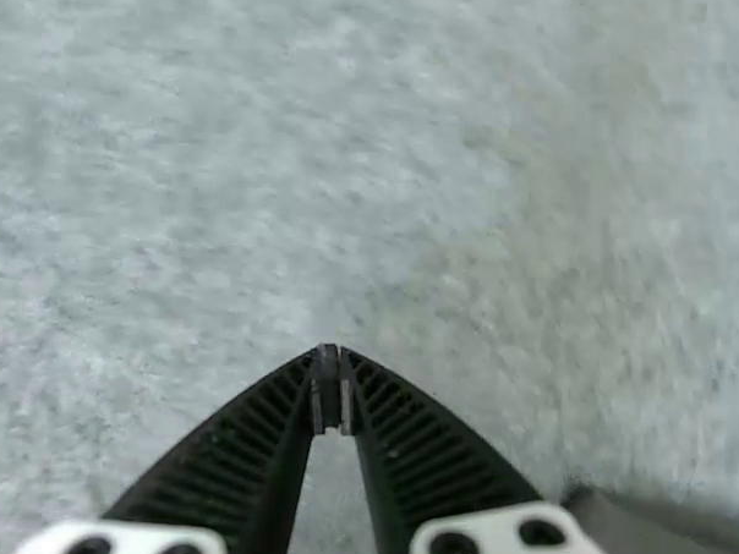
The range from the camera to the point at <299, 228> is 14.0 cm.
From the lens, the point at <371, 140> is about 14.1 cm away.
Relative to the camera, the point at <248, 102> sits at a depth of 13.4 cm.
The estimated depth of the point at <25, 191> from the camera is 12.7 cm.
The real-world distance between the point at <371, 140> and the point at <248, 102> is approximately 3.1 cm.
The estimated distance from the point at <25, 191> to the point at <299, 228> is 6.3 cm.
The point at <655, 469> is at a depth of 16.8 cm.
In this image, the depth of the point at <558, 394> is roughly 16.0 cm.
